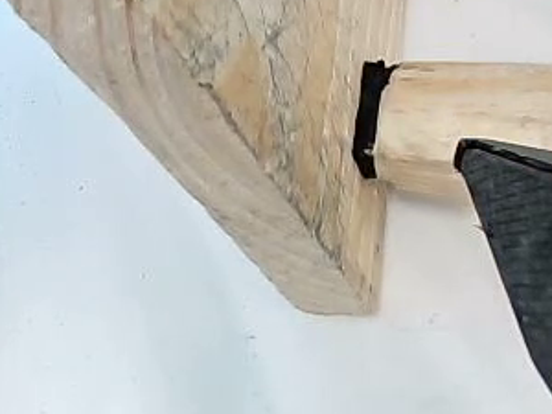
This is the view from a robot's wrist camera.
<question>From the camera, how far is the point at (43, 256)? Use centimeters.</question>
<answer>That's 23.2 centimeters.</answer>
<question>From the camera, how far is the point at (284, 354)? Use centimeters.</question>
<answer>That's 17.4 centimeters.</answer>
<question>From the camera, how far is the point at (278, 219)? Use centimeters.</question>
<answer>That's 12.5 centimeters.</answer>
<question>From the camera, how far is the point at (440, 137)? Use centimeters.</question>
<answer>That's 14.7 centimeters.</answer>
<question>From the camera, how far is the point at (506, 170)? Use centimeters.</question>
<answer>That's 9.3 centimeters.</answer>
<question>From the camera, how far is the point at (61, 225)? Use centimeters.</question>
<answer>That's 23.9 centimeters.</answer>
